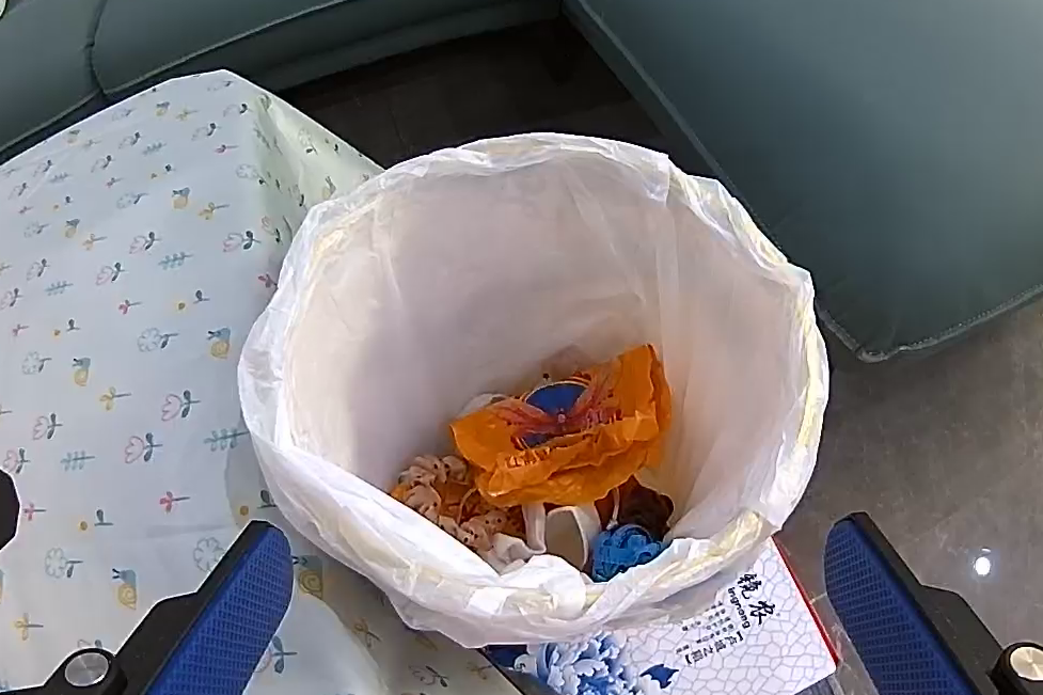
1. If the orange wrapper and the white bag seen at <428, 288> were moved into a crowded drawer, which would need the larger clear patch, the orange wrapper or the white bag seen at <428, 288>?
the white bag
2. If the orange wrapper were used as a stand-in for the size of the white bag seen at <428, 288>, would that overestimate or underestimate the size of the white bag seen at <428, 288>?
underestimate
